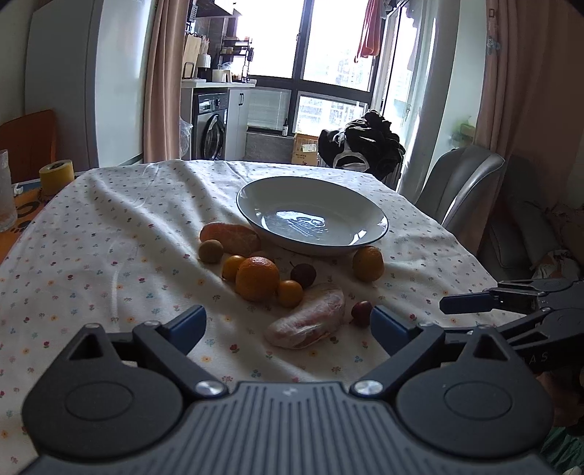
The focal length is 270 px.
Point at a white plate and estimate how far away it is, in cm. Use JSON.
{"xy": [311, 216], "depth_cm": 40.1}
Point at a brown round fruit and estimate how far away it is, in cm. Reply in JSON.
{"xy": [368, 266], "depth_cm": 28.2}
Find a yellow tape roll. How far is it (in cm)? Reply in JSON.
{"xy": [61, 172], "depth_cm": 37.6}
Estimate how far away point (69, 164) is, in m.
0.394
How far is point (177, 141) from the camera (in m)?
1.267
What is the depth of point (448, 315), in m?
0.265
